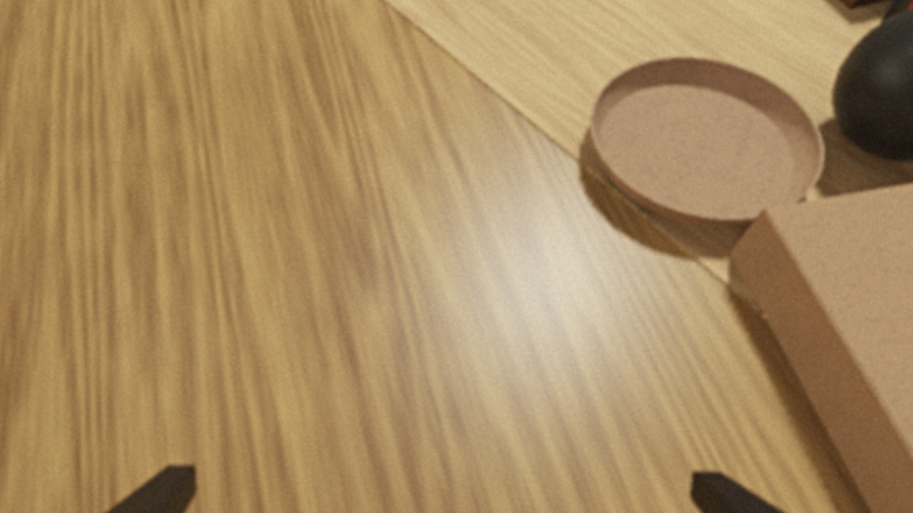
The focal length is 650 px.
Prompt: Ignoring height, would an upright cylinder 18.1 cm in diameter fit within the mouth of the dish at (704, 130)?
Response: Nope

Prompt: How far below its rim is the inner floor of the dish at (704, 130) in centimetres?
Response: 1.0 cm

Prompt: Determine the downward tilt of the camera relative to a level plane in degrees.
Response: 55°

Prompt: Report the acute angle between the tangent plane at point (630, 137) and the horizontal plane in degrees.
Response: 0°

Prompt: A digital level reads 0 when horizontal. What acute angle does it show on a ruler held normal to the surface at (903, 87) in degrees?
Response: 26°

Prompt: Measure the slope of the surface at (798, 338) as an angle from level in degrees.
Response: 90°

